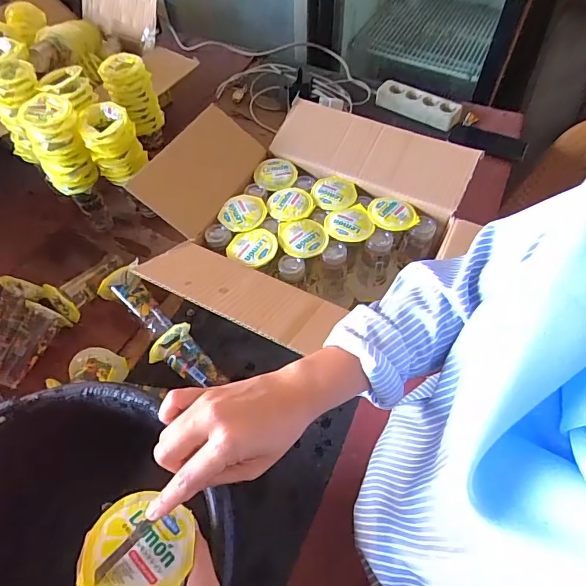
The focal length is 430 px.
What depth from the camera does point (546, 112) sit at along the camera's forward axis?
1.405 m

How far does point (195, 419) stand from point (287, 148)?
58.0 centimetres

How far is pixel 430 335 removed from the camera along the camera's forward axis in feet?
1.199

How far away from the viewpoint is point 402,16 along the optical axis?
1.480 meters

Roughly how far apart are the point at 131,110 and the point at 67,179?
6.68 inches

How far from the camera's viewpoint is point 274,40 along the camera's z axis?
1.589 meters

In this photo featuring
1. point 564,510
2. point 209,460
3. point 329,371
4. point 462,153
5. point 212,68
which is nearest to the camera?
point 564,510

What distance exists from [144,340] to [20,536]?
0.954 feet

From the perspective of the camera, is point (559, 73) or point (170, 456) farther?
point (559, 73)

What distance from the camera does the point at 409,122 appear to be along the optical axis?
107.5cm

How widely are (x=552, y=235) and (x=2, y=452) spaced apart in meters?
0.643

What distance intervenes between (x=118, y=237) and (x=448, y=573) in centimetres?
75.2

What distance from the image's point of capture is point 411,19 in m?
1.477

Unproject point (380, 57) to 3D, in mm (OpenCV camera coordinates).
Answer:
(274, -740, 1344)

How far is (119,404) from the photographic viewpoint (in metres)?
0.405

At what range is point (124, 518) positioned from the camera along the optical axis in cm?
31.0

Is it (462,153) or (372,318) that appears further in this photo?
(462,153)

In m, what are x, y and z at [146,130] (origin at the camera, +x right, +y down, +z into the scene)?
(-0.271, -0.301, 0.793)

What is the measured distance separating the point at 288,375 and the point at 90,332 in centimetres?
50.1

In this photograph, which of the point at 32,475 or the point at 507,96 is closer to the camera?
the point at 32,475

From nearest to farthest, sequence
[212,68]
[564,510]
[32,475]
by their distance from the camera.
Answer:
[564,510]
[32,475]
[212,68]

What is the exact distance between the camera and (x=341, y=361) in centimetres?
33.9

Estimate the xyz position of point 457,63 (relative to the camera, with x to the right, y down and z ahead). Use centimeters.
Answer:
(50.1, -70.0, 130.8)
